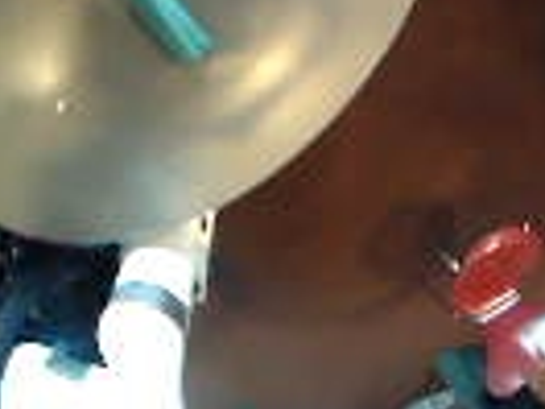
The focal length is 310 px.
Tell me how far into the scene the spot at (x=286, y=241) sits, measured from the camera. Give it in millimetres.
1377 mm
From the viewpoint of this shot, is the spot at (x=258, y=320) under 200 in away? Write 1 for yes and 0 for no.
1
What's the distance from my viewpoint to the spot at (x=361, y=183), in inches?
49.0 in
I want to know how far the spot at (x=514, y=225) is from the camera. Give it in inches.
56.9 in
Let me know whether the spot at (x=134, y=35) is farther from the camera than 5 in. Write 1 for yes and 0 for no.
1
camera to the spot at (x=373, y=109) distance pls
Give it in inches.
42.5 in
